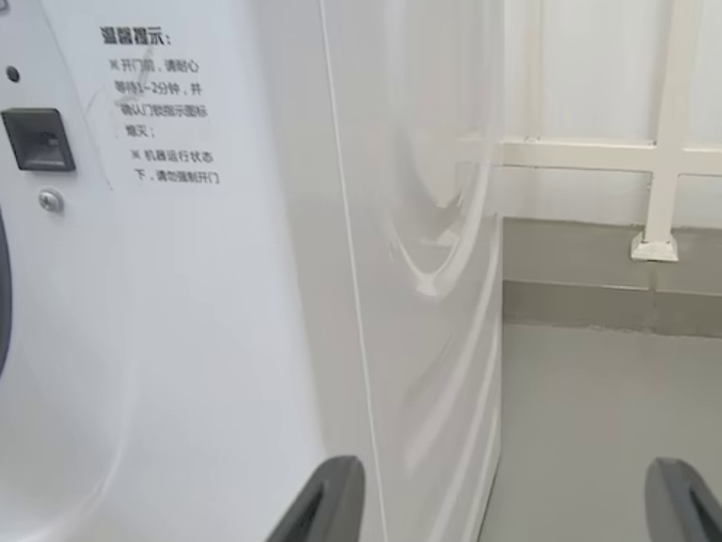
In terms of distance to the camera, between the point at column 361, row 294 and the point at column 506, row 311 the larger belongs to the point at column 506, row 311.
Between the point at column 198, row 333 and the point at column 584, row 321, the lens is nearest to the point at column 198, row 333.
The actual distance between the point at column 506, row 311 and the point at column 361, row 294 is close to 33.8 inches.
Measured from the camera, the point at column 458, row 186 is 19.7 inches away.
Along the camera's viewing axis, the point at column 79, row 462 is 14.1 inches out.
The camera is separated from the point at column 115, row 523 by 13.6 inches.
